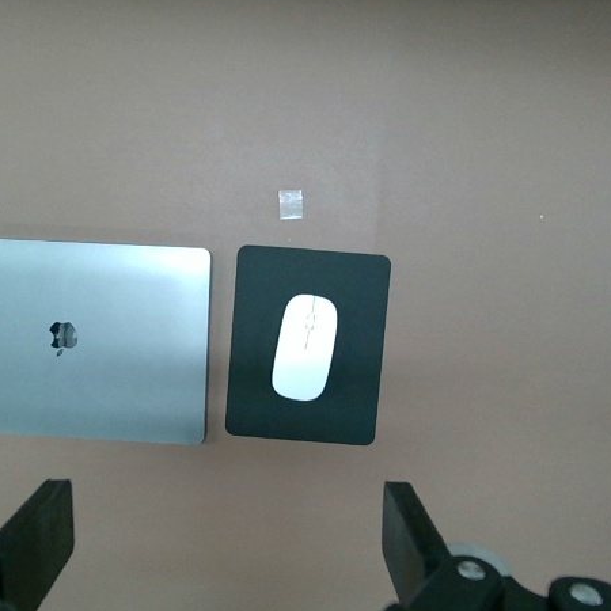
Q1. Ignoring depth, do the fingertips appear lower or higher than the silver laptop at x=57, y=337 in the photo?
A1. lower

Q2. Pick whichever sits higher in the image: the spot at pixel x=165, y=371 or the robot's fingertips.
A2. the spot at pixel x=165, y=371

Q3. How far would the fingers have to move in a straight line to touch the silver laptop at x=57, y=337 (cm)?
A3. 45.0

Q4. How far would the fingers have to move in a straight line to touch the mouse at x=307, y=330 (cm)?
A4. 40.2

